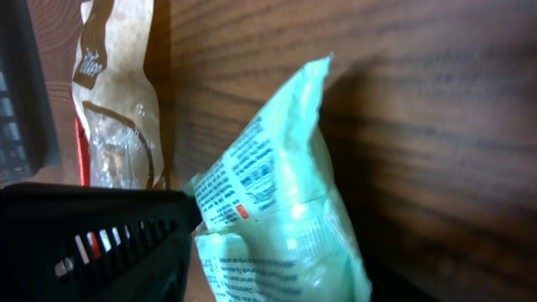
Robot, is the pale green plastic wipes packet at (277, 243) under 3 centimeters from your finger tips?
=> yes
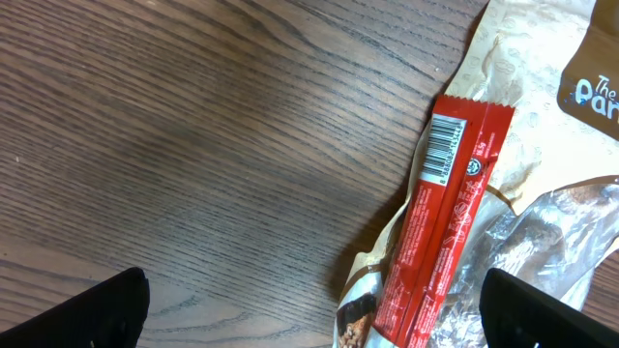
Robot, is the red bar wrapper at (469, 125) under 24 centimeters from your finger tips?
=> yes
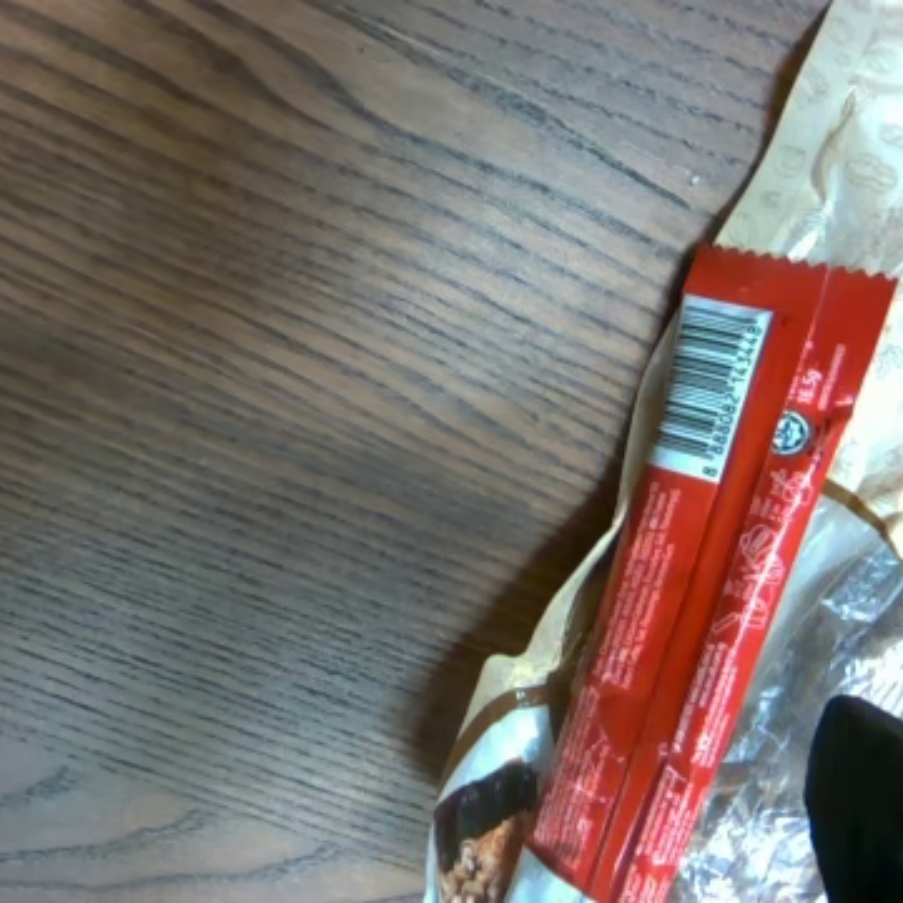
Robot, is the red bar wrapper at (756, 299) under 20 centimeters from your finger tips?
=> yes
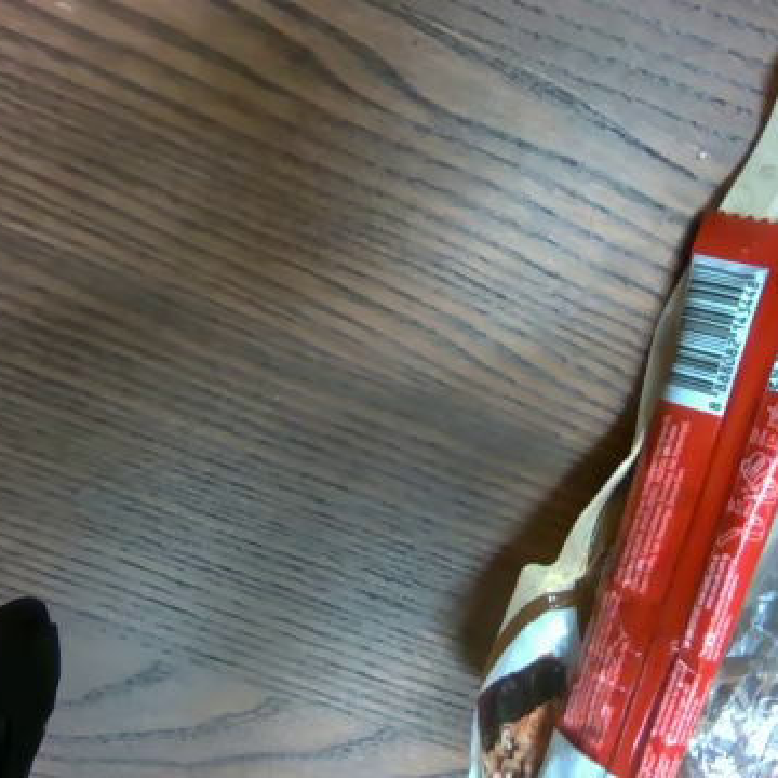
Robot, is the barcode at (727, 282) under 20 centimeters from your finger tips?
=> yes
